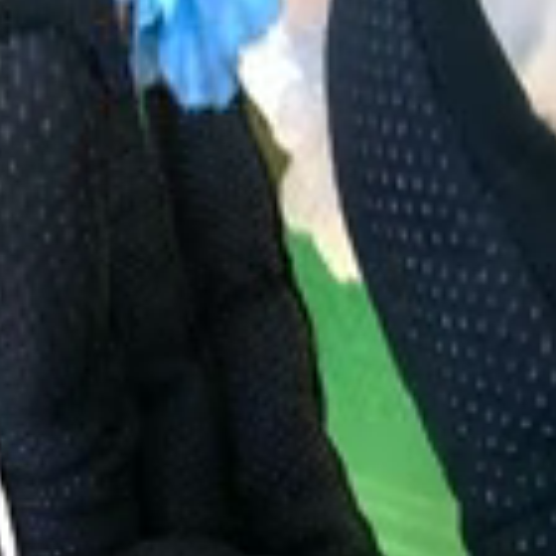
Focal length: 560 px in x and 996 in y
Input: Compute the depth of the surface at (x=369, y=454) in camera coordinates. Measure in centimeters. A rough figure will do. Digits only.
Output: 79
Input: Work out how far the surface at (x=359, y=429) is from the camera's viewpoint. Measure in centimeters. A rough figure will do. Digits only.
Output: 79
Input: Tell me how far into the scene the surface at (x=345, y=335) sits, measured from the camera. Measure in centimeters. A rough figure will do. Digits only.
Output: 81
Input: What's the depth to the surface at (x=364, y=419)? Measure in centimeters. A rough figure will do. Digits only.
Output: 79
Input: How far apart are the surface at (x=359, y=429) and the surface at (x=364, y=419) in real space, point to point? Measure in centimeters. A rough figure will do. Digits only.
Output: 1
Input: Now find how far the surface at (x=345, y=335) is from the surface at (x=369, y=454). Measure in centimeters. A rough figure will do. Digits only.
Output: 10
